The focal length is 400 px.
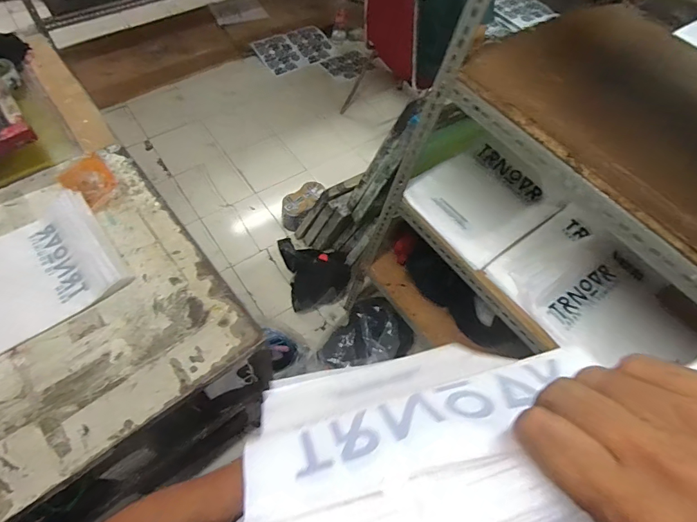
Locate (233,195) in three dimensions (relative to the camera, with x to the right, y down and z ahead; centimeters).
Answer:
(-55.8, -31.9, 188.0)

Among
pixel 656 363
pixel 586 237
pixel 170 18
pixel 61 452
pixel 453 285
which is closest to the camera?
pixel 656 363

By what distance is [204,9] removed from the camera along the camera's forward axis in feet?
7.538

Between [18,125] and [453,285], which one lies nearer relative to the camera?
[18,125]

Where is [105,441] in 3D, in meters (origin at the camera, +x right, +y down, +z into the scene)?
(-0.387, 0.289, 0.599)

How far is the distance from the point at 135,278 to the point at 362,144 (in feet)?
5.614

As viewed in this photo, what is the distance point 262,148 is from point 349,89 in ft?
2.062

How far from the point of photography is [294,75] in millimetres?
2304

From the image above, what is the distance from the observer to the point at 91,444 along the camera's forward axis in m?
0.593

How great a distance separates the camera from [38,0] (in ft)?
5.548

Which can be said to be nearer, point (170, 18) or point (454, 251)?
point (454, 251)

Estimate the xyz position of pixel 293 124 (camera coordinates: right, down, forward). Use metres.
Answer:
(-0.311, -0.762, 2.201)

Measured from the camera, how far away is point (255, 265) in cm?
171.6

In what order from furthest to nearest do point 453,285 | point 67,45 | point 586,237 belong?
point 67,45 → point 453,285 → point 586,237

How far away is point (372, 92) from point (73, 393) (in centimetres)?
221.0

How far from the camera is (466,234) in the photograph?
96.5 cm

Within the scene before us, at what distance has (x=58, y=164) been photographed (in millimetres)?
851

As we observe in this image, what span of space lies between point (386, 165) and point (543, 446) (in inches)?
37.77

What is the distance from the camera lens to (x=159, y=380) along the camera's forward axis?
66.2cm

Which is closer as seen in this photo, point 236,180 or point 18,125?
point 18,125

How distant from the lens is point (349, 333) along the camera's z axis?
1.449m

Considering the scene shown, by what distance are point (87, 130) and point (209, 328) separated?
0.642 meters

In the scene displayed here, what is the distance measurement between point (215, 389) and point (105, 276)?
39.4 cm
